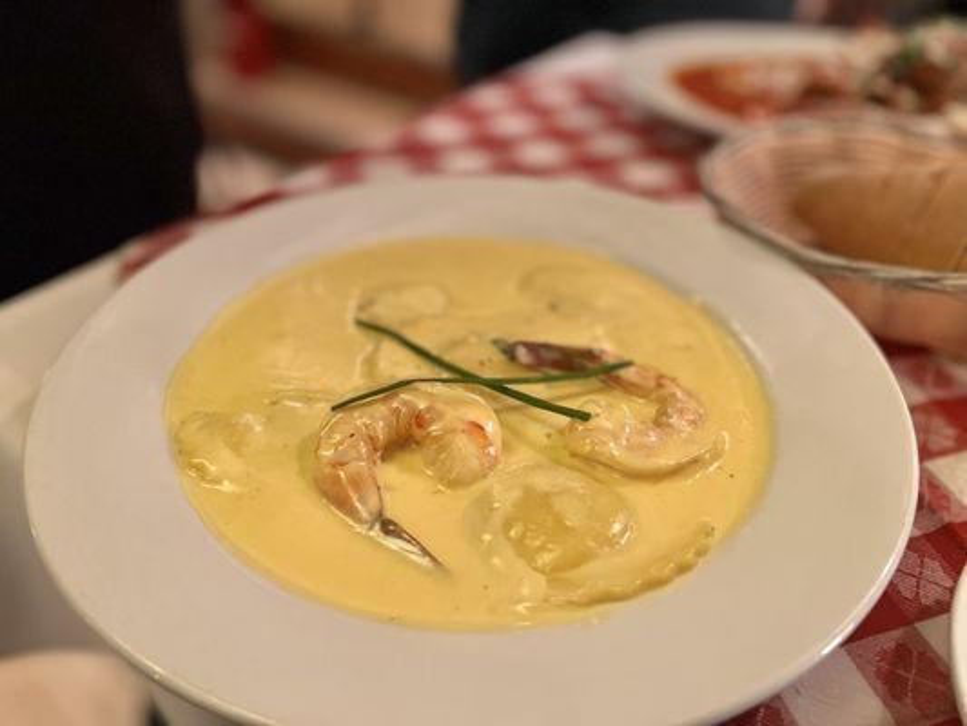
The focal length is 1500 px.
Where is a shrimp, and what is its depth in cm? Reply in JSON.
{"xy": [619, 420], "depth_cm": 51.1}
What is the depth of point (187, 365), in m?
0.549
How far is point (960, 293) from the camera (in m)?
0.557
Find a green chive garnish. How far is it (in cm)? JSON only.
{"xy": [490, 380], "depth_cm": 52.1}
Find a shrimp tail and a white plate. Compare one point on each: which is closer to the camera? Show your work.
Shrimp tail: pixel (550, 354), depth ~ 55.2 cm
White plate: pixel (701, 46), depth ~ 92.8 cm
Compare the depths: 55.2 < 92.8
Closer to the camera: shrimp tail
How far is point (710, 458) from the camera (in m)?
0.507
